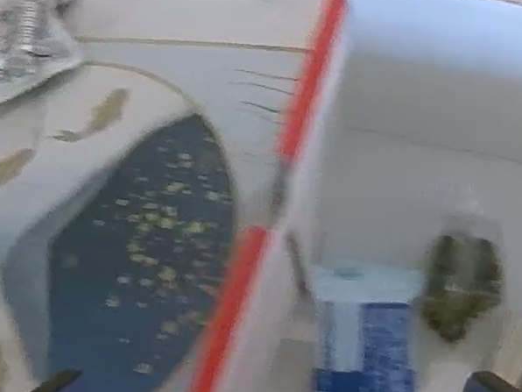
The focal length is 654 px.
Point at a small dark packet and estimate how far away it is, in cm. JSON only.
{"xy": [459, 283], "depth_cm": 25.8}
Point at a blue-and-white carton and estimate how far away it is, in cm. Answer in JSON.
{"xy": [363, 365], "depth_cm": 25.3}
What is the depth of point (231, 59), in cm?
34.5
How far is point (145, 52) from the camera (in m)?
0.364
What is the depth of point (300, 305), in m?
0.271
